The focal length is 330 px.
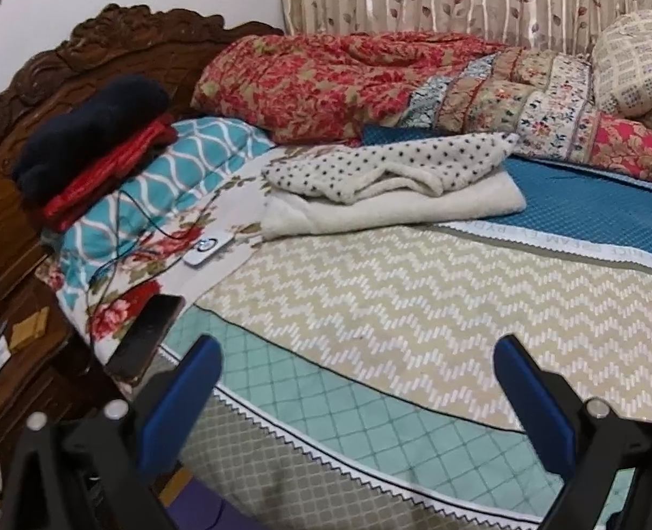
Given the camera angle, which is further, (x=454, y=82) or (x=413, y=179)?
(x=454, y=82)

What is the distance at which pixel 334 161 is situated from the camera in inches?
23.19

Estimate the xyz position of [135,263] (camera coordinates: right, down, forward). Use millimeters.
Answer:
(-384, 1, 592)

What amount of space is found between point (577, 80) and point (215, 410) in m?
1.144

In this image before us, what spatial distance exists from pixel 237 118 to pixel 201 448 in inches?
35.56

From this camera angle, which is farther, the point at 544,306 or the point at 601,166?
the point at 601,166

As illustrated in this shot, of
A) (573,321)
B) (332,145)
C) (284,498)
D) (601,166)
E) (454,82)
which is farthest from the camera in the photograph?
(332,145)

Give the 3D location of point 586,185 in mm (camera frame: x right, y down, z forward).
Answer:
(522, -158, 505)

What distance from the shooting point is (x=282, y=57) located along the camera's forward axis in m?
0.941

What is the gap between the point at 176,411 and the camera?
0.079 m

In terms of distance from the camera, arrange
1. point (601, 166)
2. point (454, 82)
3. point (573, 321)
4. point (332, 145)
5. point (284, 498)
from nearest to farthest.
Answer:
point (284, 498) → point (573, 321) → point (601, 166) → point (454, 82) → point (332, 145)

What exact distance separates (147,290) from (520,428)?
568 mm

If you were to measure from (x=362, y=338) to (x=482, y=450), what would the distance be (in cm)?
17.9

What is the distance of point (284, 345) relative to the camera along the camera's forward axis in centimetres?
37.3

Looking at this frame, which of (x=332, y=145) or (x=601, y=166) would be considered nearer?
(x=601, y=166)

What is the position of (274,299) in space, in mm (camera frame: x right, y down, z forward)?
(-68, 46, 435)

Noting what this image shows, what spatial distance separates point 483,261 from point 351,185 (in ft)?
0.821

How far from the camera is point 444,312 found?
0.373 m

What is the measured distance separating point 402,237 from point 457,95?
443mm

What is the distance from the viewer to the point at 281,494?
23.8 cm

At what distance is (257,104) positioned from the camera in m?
0.877

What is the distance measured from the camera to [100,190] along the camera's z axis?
24.19 inches

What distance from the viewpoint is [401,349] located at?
0.345 m
